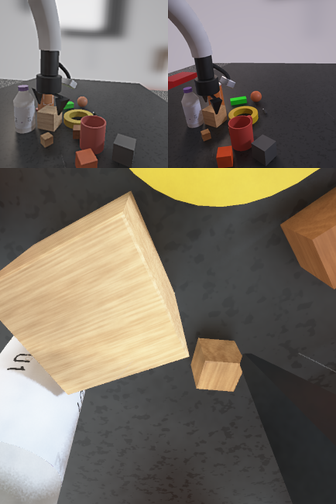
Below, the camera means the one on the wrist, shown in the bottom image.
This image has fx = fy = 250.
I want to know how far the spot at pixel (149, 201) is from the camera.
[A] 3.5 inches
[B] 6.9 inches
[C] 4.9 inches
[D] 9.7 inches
C
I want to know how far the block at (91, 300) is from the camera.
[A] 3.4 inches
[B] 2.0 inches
A
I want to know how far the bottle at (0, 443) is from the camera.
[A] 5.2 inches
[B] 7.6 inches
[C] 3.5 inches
C
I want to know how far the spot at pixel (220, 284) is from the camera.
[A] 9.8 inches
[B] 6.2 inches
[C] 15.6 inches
B
